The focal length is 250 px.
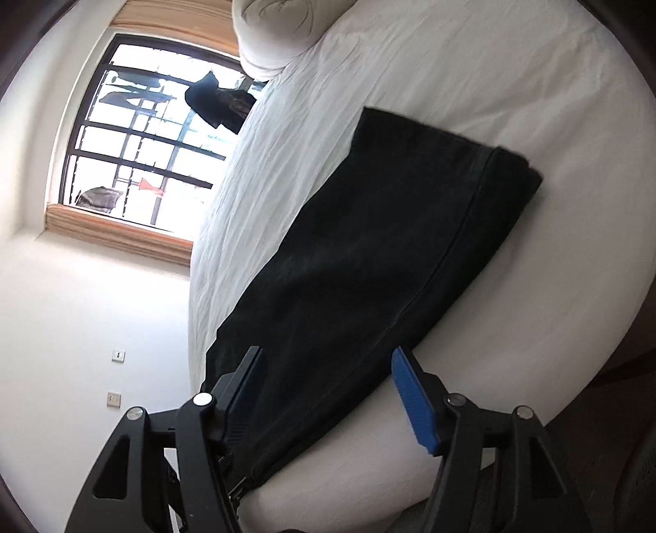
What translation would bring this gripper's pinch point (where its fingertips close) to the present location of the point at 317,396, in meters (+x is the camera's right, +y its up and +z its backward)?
(-0.008, -0.042, -0.035)

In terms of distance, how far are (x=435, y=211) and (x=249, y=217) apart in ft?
1.19

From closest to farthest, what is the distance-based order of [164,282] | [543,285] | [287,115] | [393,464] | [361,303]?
[543,285]
[393,464]
[361,303]
[287,115]
[164,282]

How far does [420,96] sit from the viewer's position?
6.04 inches

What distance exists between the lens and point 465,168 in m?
0.11

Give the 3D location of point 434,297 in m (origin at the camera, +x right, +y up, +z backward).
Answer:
(0.052, -0.007, -0.115)

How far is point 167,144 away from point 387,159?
9.151ft

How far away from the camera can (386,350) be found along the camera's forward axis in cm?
13.1

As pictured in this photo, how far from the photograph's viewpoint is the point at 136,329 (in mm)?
1298

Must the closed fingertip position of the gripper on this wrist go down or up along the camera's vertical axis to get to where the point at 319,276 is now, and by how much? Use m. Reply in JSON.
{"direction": "up", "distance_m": 0.042}

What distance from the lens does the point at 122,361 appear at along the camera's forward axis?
41.28 inches

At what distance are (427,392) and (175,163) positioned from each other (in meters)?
3.00

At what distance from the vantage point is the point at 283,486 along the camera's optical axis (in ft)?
0.58

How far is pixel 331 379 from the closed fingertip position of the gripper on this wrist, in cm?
4.0

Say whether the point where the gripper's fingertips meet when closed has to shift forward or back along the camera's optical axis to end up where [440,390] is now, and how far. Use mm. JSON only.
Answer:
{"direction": "back", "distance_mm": 54}

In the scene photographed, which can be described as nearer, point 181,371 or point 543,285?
point 543,285

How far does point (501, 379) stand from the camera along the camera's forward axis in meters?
0.08

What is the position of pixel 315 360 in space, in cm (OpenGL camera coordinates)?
(-0.9, -5.4, -17.3)

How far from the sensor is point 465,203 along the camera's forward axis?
0.11 m

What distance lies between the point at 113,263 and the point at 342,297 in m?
2.39

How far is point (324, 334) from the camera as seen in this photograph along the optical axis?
0.17 m

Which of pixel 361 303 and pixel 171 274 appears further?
pixel 171 274

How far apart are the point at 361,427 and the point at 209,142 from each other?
124.41 inches

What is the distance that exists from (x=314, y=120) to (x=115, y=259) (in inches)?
91.79

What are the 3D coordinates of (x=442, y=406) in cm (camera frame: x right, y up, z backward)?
(3.7, -3.9, -6.8)

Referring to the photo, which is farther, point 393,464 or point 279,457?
point 279,457

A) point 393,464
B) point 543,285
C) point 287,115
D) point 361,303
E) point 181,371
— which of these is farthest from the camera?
point 181,371
